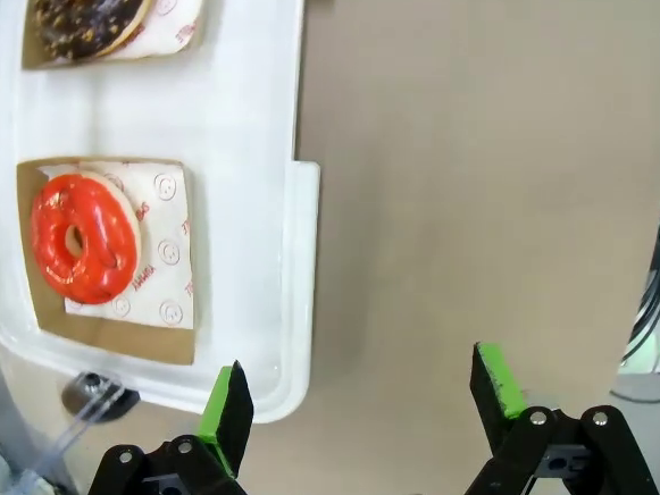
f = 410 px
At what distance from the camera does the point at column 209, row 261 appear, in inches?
The point at column 209, row 261 sits about 10.2 inches away.
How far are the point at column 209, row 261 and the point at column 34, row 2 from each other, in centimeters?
Roughly 22.4 centimeters in a straight line.
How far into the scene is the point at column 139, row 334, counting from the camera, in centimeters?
27.0 centimeters, roughly.
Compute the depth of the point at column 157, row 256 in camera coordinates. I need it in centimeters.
Depth: 26.3 centimeters.
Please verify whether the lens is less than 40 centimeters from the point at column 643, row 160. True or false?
True
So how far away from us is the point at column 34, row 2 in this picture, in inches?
I'd say 7.5 inches.
